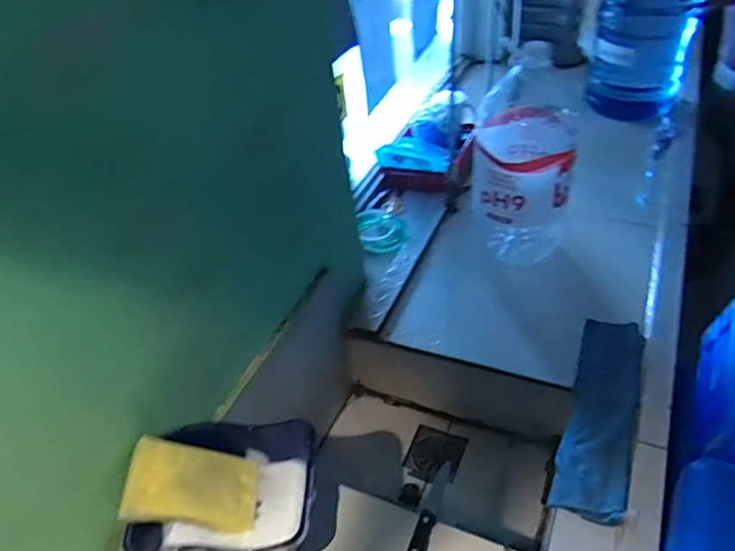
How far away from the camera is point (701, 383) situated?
3.038 ft

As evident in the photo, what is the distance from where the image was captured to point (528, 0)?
189.6 cm

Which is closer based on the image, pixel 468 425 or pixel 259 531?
pixel 259 531

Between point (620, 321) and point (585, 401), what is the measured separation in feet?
0.75

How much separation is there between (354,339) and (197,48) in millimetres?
598

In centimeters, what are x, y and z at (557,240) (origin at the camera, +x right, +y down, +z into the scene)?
(42.8, -7.7, 126.0)

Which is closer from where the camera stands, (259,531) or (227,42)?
(259,531)

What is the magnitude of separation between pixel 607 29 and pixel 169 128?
1308 millimetres

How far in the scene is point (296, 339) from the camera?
970mm

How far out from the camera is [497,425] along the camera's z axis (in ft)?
3.70

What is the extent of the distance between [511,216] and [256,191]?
51.2cm

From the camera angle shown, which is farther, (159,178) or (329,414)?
(329,414)

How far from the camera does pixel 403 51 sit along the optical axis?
63.22 inches

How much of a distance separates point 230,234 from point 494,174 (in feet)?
1.75

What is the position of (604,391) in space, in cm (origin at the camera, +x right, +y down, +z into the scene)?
(41.7, 20.4, 96.0)

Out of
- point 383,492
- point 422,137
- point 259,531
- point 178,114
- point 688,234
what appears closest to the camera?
point 259,531

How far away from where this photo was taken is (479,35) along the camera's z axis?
6.529 feet

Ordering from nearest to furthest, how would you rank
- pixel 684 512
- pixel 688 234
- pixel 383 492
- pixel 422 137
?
pixel 684 512 → pixel 383 492 → pixel 688 234 → pixel 422 137

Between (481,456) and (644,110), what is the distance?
1185mm

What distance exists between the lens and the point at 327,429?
1143 mm

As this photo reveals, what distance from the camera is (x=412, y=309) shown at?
1.18m

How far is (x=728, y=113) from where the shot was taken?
1.71 meters

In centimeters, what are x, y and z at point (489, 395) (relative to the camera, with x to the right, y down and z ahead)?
(24.0, 23.7, 107.7)
